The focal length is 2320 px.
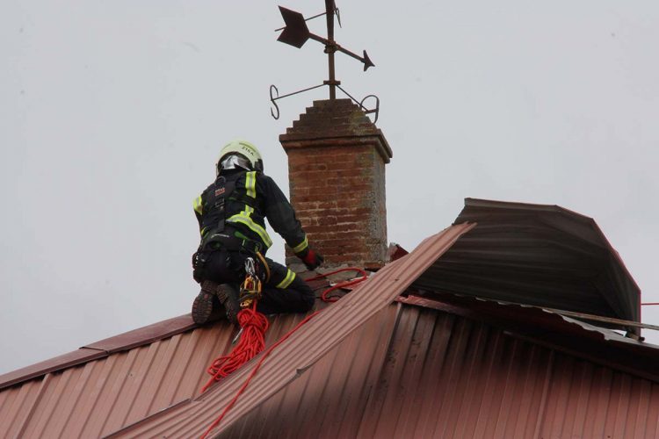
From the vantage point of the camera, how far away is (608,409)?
1166cm

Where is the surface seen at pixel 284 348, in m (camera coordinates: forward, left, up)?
(12.48, 0.24, -0.69)

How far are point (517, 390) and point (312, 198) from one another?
609 centimetres

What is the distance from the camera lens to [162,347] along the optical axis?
49.4 feet

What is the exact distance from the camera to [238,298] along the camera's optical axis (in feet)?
50.3

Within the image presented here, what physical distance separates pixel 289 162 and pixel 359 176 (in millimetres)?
620

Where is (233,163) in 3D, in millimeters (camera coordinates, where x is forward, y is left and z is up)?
(16422, 681, 395)

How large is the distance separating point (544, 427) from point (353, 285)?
4350mm

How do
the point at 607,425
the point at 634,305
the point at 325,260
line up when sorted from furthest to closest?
1. the point at 325,260
2. the point at 634,305
3. the point at 607,425

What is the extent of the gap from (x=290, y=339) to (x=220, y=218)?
3195 millimetres

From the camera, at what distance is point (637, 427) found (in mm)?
11273

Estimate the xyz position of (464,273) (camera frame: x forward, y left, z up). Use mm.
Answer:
(13766, -800, -320)

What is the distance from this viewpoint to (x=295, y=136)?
60.1 ft

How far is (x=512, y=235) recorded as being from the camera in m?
13.1

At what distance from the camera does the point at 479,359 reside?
42.9 feet

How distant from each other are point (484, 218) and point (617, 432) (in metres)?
1.84

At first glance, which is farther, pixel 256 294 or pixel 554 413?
pixel 256 294

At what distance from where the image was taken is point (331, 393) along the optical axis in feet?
43.0

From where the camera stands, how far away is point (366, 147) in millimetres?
18266

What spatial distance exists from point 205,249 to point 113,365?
4.26 ft

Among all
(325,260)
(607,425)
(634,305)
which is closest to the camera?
(607,425)

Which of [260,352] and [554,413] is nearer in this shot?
[554,413]

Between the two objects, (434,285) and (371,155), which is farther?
(371,155)
